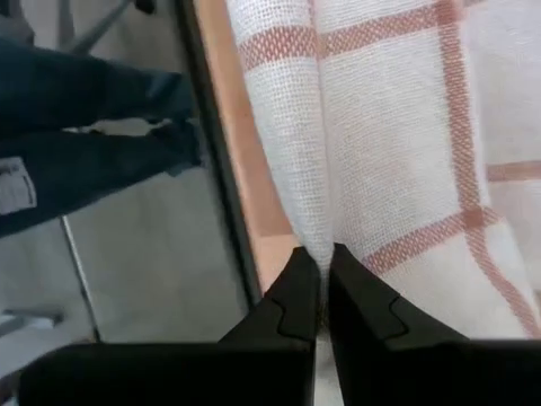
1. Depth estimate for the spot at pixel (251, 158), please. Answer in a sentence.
The spot at pixel (251, 158) appears at a camera distance of 19.5 centimetres.
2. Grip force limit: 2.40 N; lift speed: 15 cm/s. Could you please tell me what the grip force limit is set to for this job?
2.40 N.
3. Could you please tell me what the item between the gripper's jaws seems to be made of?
It seems to be made of woven fabric.
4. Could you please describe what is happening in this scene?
A dark gripper is pinching the edge of a white cloth with reddish-pink stripes, which lies over a light brown surface with a dark edge. To the left, below the surface, there is a grey floor, and someone's legs in dark blue trousers are partly visible.
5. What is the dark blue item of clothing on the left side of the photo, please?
A pair of trousers.
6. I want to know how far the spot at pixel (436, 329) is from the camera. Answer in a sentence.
Measured from the camera, the spot at pixel (436, 329) is 6.0 centimetres away.
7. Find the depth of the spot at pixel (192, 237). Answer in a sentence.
The camera sees the spot at pixel (192, 237) at a depth of 119.3 centimetres.
